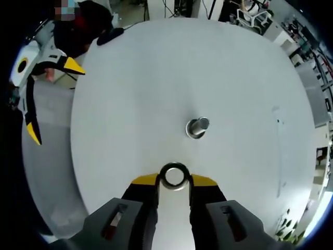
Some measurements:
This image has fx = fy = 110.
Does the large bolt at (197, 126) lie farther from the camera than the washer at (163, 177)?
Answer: Yes
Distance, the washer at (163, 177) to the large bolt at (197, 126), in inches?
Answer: 3 in
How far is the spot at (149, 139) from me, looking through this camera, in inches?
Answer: 8 in
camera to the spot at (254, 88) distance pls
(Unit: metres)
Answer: 0.23 m
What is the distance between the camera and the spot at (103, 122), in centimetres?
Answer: 21 cm
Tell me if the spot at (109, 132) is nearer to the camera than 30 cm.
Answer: Yes
